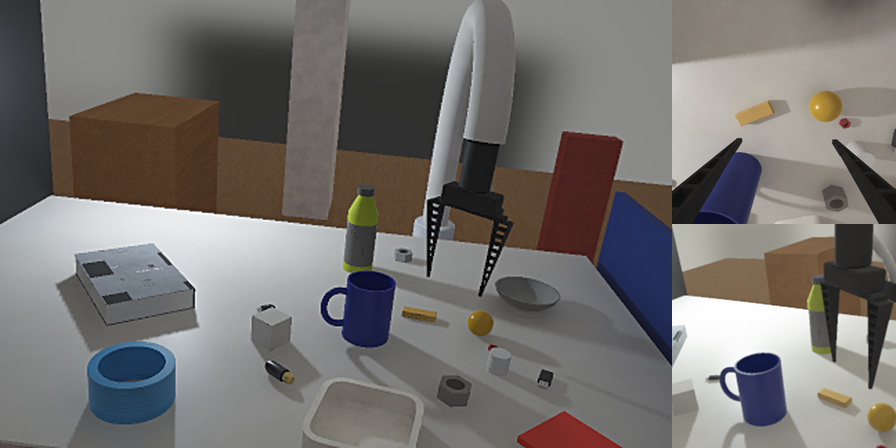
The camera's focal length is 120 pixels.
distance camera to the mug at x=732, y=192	147 mm
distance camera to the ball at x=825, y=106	134 mm
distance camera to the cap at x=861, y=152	166 mm
